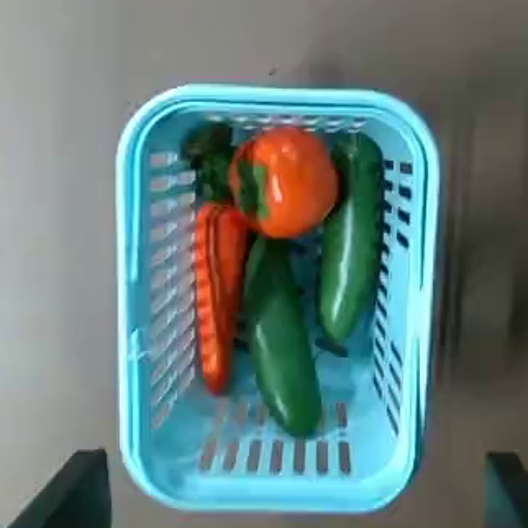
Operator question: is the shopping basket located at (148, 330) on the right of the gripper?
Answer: No.
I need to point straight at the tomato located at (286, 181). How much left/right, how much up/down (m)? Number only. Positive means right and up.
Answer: (-0.029, 0.058)
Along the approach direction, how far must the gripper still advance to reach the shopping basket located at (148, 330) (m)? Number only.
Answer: 0.270
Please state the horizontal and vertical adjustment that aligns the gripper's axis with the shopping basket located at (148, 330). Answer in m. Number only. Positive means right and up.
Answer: (-0.120, -0.041)
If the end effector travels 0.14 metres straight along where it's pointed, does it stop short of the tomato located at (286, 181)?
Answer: Yes.
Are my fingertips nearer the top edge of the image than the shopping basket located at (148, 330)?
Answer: No.
